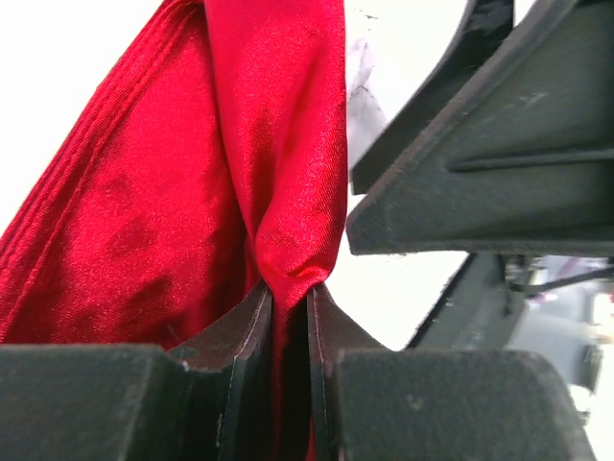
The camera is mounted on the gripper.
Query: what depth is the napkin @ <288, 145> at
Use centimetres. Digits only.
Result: 13.5
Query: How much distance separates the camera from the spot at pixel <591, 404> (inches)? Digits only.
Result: 27.9
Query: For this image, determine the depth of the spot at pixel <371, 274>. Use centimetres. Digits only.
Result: 21.6
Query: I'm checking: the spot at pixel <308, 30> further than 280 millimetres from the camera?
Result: no
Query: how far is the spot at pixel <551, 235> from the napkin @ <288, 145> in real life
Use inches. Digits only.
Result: 3.4
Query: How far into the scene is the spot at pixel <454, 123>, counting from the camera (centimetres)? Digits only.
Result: 9.4
